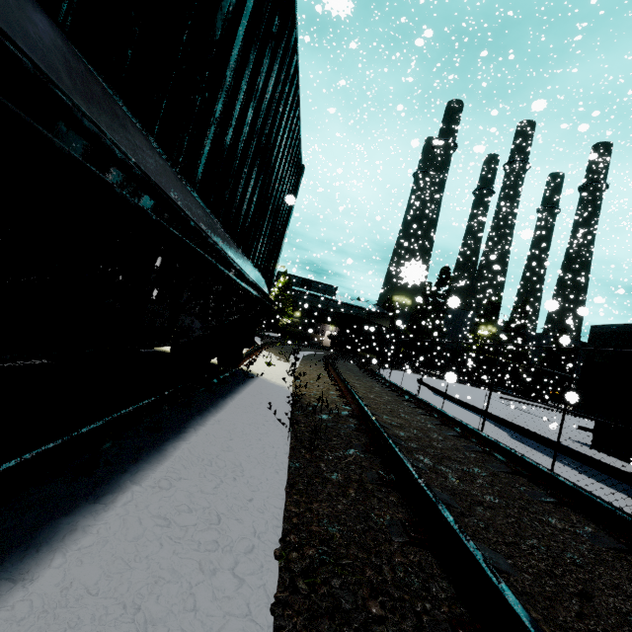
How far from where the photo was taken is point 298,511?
2049 millimetres

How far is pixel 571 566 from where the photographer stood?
215 centimetres

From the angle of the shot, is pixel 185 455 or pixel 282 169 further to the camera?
pixel 282 169

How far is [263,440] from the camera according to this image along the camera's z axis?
299 cm

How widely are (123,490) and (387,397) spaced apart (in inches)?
288

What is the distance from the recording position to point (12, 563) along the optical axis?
1048 millimetres

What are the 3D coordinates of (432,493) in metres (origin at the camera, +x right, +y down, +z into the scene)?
(0.79, 1.21, 2.16)

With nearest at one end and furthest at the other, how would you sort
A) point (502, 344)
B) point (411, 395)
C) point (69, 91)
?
point (69, 91)
point (502, 344)
point (411, 395)

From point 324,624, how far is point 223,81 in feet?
9.48

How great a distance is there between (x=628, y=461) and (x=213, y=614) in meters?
11.1

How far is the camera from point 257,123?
285 cm

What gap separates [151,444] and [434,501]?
1.92m

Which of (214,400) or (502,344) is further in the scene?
(502,344)

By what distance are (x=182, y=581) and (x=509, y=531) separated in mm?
2404

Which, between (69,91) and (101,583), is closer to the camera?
(69,91)

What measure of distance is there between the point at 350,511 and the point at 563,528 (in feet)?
6.89

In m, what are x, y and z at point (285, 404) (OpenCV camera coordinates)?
(-0.45, 1.32, 4.73)

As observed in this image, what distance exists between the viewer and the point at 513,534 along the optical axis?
2393mm

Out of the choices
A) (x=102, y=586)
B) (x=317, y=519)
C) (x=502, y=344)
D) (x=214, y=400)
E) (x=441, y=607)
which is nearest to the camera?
(x=102, y=586)

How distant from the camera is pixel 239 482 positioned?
2.11m

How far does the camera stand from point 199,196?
7.15 ft

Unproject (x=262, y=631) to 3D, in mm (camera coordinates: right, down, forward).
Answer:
(-199, 1164, 1166)

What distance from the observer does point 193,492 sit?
180 cm
